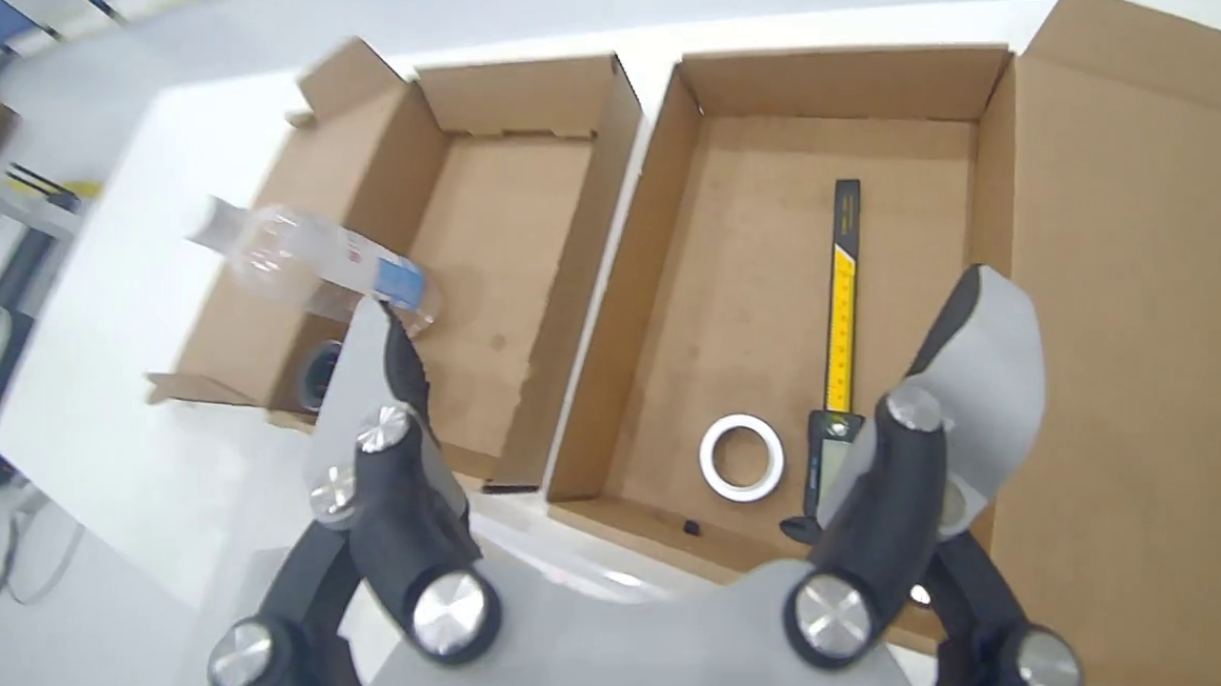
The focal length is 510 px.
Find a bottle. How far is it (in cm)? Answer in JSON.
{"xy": [289, 256], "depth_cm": 31.3}
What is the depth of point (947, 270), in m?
0.313
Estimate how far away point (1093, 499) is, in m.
0.208
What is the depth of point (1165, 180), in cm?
25.2
